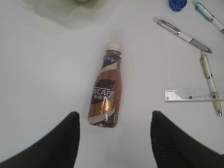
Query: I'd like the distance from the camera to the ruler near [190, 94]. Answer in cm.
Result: 38
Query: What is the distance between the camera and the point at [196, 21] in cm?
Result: 40
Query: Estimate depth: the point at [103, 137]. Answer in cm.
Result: 37
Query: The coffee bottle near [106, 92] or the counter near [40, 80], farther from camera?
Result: counter
